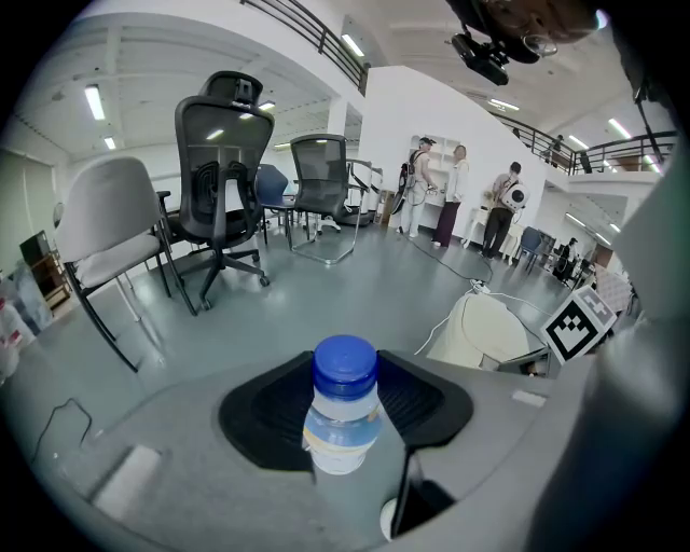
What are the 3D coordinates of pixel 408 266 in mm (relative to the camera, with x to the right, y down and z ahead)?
(627, -46, 1532)

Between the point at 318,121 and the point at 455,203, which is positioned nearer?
the point at 455,203

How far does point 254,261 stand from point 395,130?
12.020 feet

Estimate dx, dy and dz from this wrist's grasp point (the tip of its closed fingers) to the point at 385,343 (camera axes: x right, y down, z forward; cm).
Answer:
(18.9, 29.0, 61.6)

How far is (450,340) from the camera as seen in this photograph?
12.10 inches

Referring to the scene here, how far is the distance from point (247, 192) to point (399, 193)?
2411 millimetres

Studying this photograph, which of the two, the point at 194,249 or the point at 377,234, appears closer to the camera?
the point at 194,249

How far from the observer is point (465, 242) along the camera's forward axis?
2719 millimetres

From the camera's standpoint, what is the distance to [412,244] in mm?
2230

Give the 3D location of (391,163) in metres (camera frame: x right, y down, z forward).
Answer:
(1.010, -2.289, 2.996)

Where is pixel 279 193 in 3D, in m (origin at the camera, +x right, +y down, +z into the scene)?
(-0.701, -0.853, 1.612)

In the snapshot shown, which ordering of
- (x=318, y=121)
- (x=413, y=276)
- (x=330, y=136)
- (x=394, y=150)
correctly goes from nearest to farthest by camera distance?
(x=330, y=136) → (x=413, y=276) → (x=394, y=150) → (x=318, y=121)

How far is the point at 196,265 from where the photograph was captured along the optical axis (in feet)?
2.902

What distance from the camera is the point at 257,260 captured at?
4.274 ft

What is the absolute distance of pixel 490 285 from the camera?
4.596ft

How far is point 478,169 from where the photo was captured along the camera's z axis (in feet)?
7.454

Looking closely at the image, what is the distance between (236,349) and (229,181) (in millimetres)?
780

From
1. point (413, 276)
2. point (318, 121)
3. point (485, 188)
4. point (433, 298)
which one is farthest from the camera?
point (318, 121)

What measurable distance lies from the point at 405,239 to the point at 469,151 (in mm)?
2305

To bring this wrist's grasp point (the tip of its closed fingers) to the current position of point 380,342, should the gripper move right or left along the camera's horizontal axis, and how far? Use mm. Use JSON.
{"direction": "right", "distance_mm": 164}

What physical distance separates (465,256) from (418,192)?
4.006ft

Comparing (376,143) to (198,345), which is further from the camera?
(376,143)

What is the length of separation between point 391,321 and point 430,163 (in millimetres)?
3330

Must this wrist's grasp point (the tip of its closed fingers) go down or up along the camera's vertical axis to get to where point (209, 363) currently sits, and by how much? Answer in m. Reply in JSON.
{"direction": "down", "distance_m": 0.331}

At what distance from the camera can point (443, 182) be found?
270.9 centimetres

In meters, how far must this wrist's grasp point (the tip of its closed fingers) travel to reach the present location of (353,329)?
0.723

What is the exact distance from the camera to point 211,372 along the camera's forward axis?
1.576 ft
